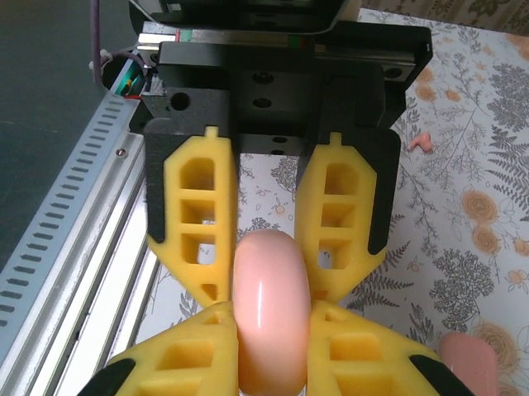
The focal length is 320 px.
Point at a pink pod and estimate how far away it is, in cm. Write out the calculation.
Position in the image: (270, 280)
Opposite edges: (234, 313), (310, 313)
Span in the image = 310 − 234 = 76 px
Physical span ≈ 1.9 cm
Distance from the camera = focal length × physical span ÷ span in the image = 320 × 1.9 ÷ 76 = 8.0 cm
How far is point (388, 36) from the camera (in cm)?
10.2
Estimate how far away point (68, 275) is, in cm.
28.4
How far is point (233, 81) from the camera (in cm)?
10.4
